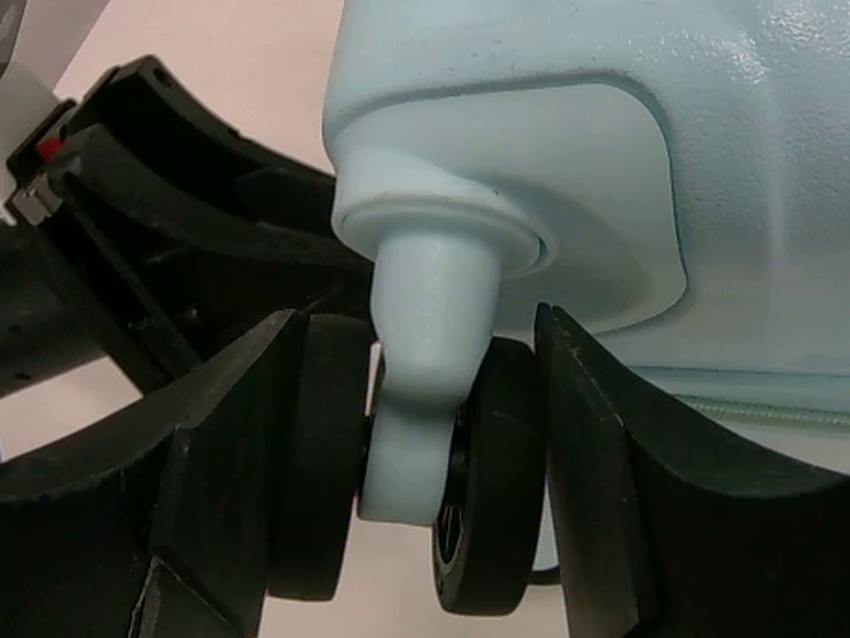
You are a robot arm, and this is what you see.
Width-wise, the wheel at (488, 523) comes in at 0.6 inches.
Relative to the camera, the wheel at (488, 523) sits at a depth of 4.6 inches.
Along its longest axis, the wheel at (488, 523) measures 1.8 inches.
